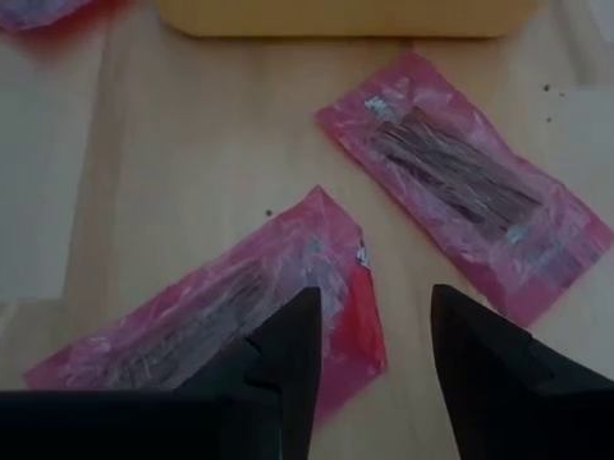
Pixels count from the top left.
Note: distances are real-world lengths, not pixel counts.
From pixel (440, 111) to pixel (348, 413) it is 119 mm.
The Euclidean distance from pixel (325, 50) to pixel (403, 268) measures 106 mm.
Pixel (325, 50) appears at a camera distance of 187 mm.
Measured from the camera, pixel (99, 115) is 174 mm away.
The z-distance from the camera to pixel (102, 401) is 37 mm.
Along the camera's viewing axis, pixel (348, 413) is 127 mm out.
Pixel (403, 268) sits 146 mm from the camera.
